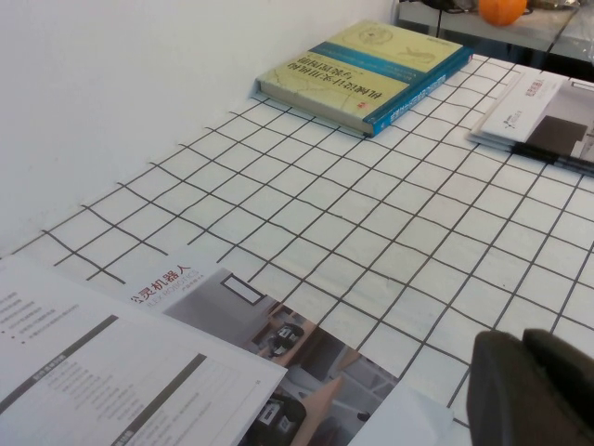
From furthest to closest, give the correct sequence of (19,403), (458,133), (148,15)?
(458,133), (148,15), (19,403)

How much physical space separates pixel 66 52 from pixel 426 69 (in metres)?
0.484

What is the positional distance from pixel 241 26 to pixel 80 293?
0.392 metres

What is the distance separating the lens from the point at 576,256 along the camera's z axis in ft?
1.750

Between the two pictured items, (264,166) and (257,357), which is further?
(264,166)

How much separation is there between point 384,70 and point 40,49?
0.461 meters

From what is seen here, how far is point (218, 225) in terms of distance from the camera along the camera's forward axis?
1.865ft

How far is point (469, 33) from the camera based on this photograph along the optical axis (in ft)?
3.549

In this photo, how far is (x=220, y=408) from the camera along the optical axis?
0.397 meters

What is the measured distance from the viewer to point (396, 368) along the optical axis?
43.5cm

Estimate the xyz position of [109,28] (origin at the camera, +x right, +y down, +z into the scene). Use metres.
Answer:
(-0.174, -0.193, 0.537)

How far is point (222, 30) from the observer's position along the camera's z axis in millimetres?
672

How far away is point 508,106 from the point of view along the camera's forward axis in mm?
727

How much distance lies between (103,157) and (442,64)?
0.489 meters

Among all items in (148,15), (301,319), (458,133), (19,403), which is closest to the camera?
(19,403)

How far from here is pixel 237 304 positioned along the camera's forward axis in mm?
482

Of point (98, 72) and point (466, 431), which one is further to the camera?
point (98, 72)

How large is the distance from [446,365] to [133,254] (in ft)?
0.987

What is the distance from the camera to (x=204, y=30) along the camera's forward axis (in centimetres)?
64.6

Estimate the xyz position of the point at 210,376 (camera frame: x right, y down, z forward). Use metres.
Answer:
(-0.062, 0.109, 0.419)

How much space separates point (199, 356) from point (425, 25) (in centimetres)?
87.9

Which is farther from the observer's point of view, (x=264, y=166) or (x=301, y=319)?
(x=264, y=166)

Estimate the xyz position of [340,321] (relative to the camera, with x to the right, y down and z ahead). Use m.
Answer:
(0.039, 0.077, 0.471)
